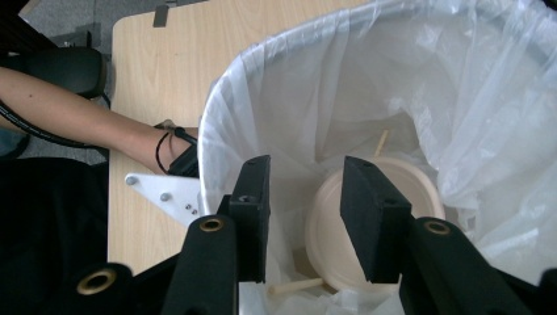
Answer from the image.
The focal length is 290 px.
How far into the scene is the spot at pixel (440, 40), counting from the camera? Round it.
17cm
For this image, is the camera closer to the spot at pixel (145, 281) or not, when compared with the spot at pixel (438, 141)? Return a boolean.
true
What's the camera's distance to the spot at pixel (109, 46)? Round it.
130cm
How much distance separates the camera from the spot at pixel (216, 206)? Round it.
14cm
ok so the spot at pixel (287, 208) and the spot at pixel (93, 28), which one is further away from the camera in this shot
the spot at pixel (93, 28)
I'd like to know the distance between the spot at pixel (145, 281) and the spot at pixel (287, 208). Round it.
27cm
